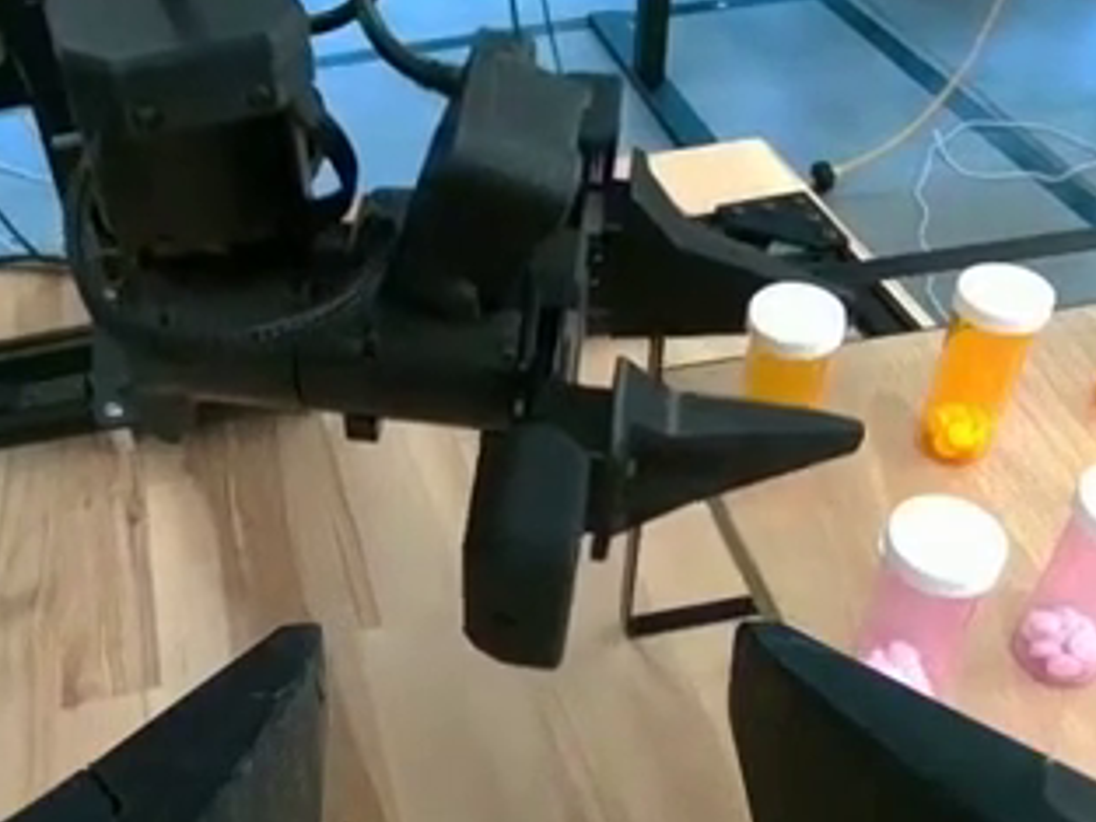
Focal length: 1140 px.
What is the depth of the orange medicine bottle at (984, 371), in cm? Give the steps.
Actual size: about 6.1 cm
Endpoints: (963, 458), (1011, 268)
Apparent size = sqrt((1011 - 963)^2 + (458 - 268)^2) = 196 px
Depth = focal length * actual size / apparent size = 1140 * 6.1 / 196 = 35.5 cm
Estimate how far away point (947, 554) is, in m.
0.261
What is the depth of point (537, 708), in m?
0.482
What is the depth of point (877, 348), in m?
0.408
